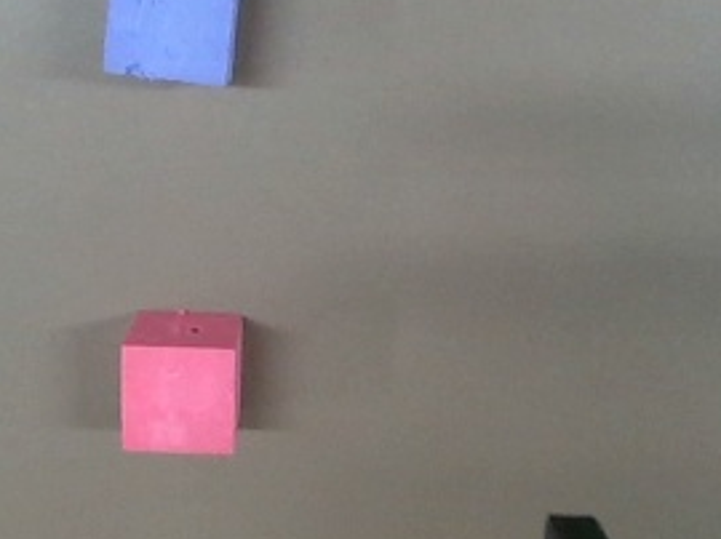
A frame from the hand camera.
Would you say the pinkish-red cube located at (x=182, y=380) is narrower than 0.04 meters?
no
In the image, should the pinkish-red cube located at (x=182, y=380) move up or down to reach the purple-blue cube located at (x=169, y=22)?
up
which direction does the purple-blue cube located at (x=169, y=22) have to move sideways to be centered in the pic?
right
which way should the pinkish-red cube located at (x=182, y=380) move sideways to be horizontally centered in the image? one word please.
right
